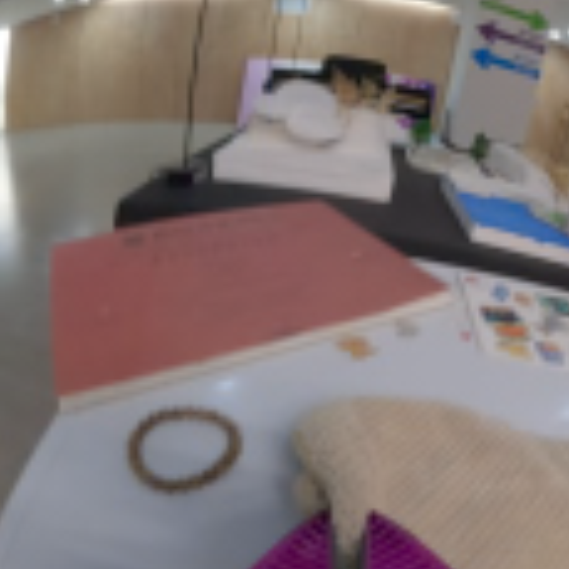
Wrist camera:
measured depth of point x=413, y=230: 25.8 in
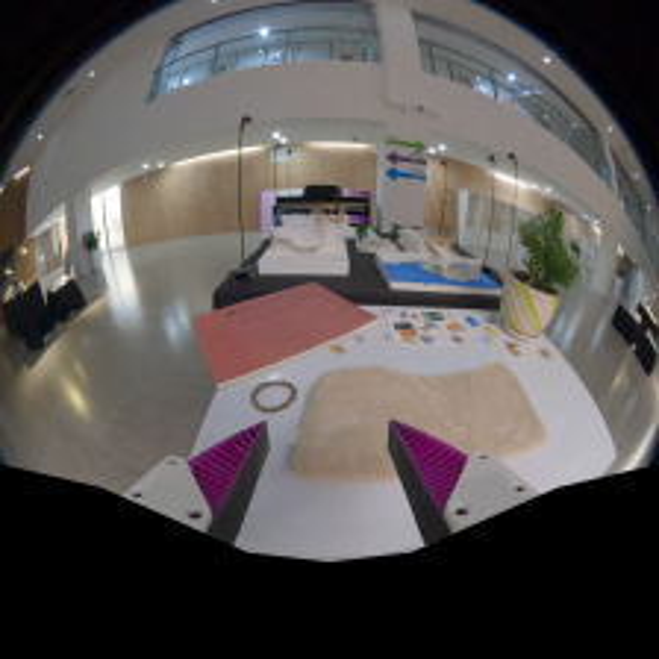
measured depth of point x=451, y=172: 172.7 in
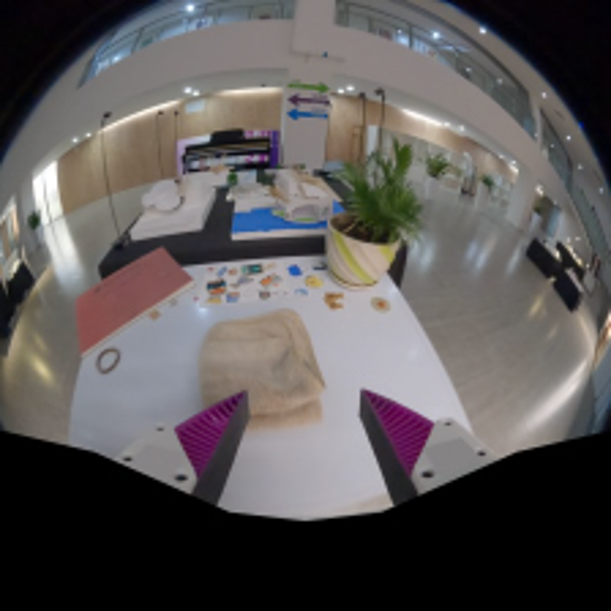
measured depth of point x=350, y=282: 22.2 in
